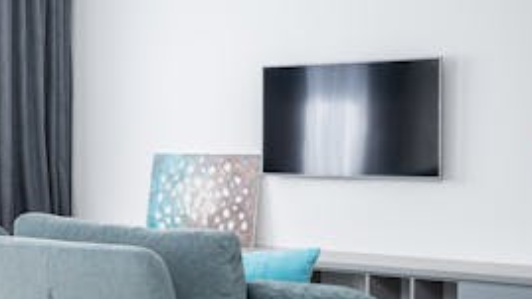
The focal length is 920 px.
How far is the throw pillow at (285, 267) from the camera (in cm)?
319.3
